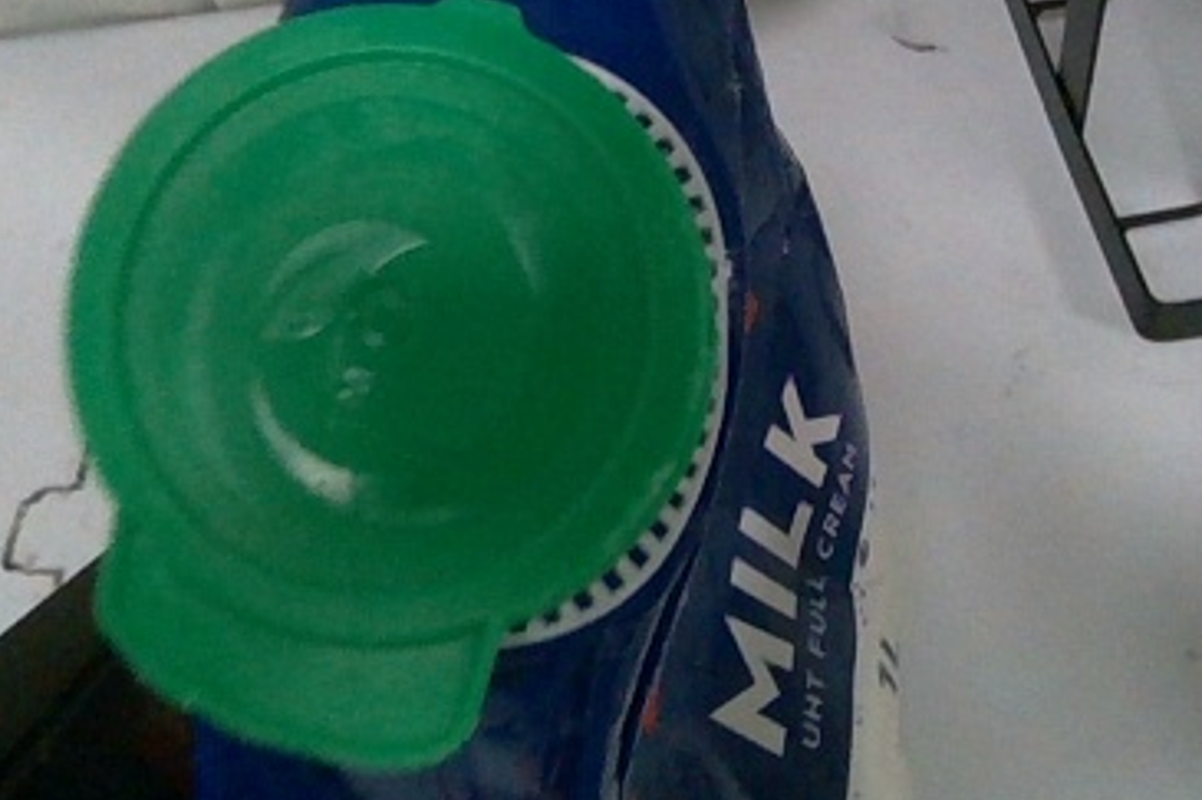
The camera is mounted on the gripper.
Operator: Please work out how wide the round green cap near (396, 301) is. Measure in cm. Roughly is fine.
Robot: About 3 cm.
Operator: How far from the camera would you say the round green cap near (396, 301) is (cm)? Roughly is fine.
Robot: Approximately 6 cm.
